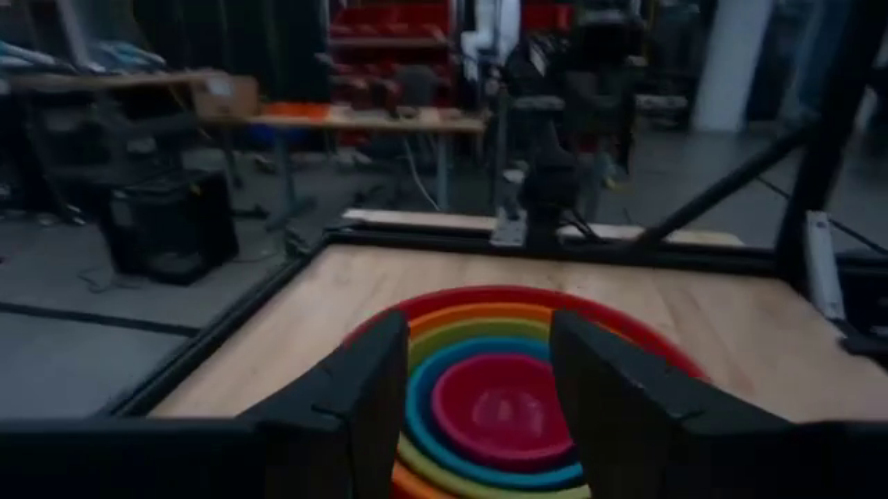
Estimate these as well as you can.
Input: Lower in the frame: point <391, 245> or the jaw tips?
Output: The jaw tips.
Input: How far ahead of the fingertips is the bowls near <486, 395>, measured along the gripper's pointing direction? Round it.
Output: 0.21 m.
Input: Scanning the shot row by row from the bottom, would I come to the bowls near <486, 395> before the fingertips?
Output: Yes.
